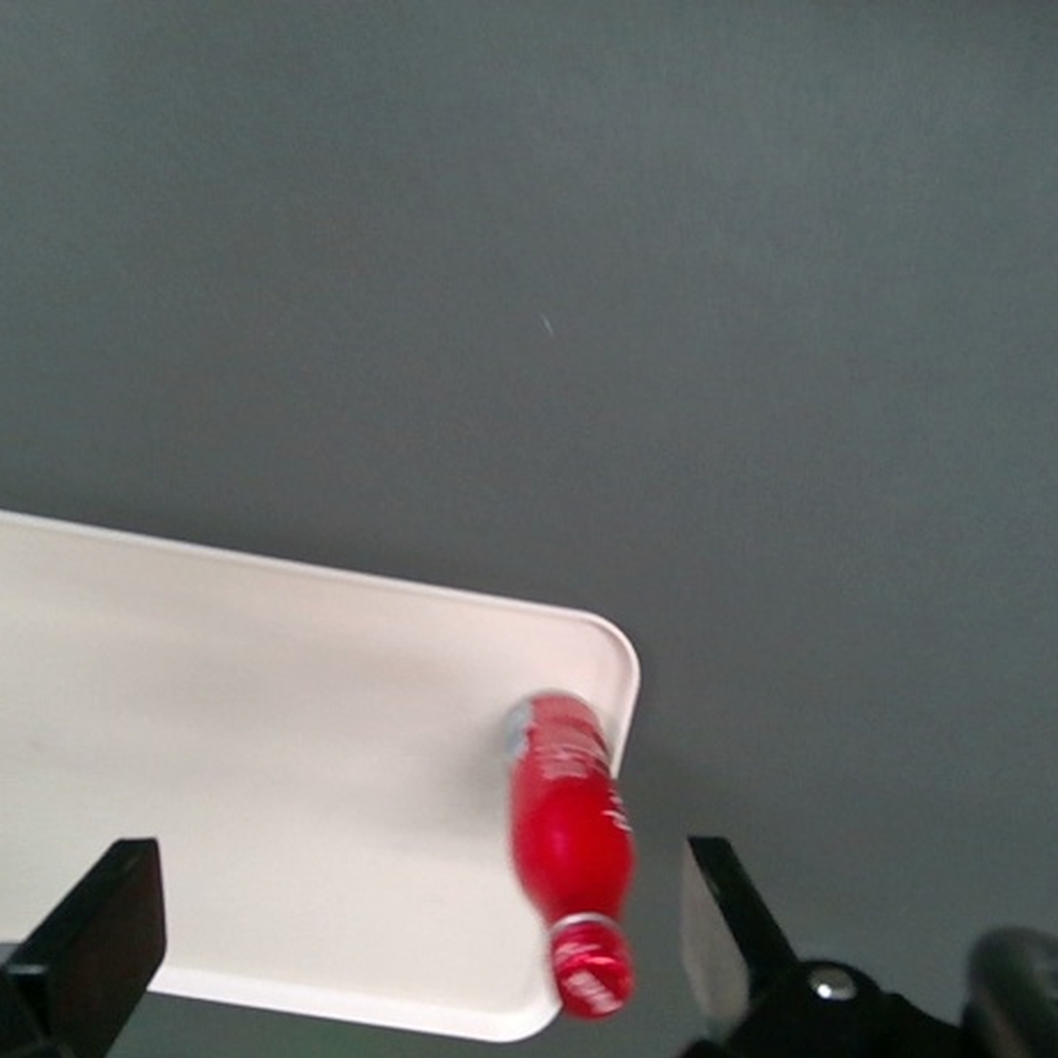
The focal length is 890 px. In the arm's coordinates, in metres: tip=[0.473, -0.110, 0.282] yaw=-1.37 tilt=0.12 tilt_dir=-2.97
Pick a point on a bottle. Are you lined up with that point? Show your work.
Bottle: at (566, 843)
Going straight down, the gripper lands at: (453, 513)
Offset right in the picture ≈ 0.044 m
Offset up in the picture ≈ -0.103 m
Picture right, in the arm's axes = (cos(yaw), sin(yaw)) = (cos(-1.37), sin(-1.37)) = (0.199, -0.980)
Picture up, in the arm's axes = (-sin(yaw), cos(yaw)) = (0.980, 0.199)
Move = offset right × picture right + offset up × picture up = 0.044 × (0.199, -0.980) + (-0.103) × (0.980, 0.199) = (-0.092, -0.064) m
New position = tip + move = (0.473, -0.110) + (-0.092, -0.064) = (0.381, -0.174) m
Distance to move = √((-0.092)² + (-0.064)²) = 0.112 m
Lined up (within 0.02 m)? 0.112 ≥ 0.02, so no
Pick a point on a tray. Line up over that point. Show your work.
Tray: at (184, 756)
Going straight down, the gripper lands at: (453, 513)
Offset right in the picture ≈ -0.148 m
Offset up in the picture ≈ -0.129 m
Picture right, in the arm's axes = (cos(yaw), sin(yaw)) = (cos(-1.37), sin(-1.37)) = (0.199, -0.980)
Picture up, in the arm's axes = (-sin(yaw), cos(yaw)) = (0.980, 0.199)
Move = offset right × picture right + offset up × picture up = -0.148 × (0.199, -0.980) + (-0.129) × (0.980, 0.199) = (-0.156, 0.119) m
New position = tip + move = (0.473, -0.110) + (-0.156, 0.119) = (0.317, 0.009) m
Distance to move = √((-0.156)² + 0.119²) = 0.196 m
Lined up to begin with (within 0.02 m)? 0.196 ≥ 0.02, so no
